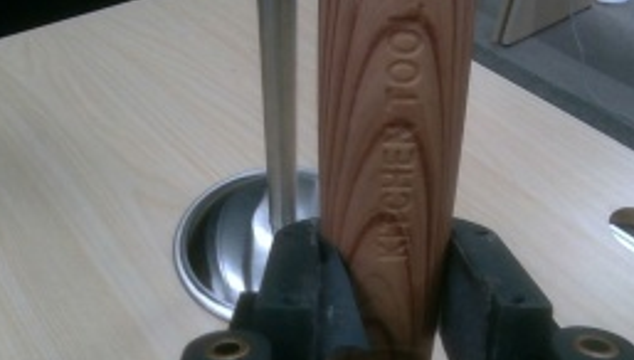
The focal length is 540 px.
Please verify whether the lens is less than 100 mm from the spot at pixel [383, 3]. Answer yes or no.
Yes
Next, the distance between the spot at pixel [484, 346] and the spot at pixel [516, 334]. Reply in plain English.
The distance separating the spot at pixel [484, 346] and the spot at pixel [516, 334] is roughly 5 mm.
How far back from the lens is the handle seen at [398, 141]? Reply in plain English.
By my estimate, the handle seen at [398, 141] is 85 mm from the camera.
